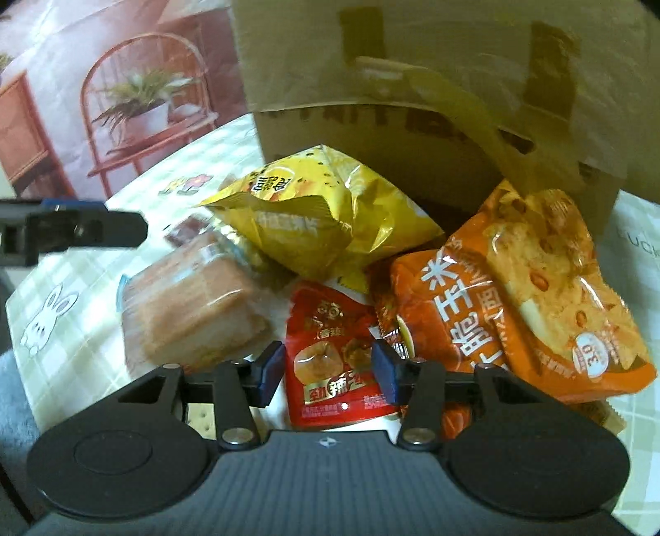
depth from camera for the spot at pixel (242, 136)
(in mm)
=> 467 millimetres
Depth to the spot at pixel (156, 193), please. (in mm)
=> 363 millimetres
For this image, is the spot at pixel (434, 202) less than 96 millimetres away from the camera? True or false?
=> false
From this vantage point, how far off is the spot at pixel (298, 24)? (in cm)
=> 14.5 centimetres
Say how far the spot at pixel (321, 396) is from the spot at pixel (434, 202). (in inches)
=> 5.4 inches
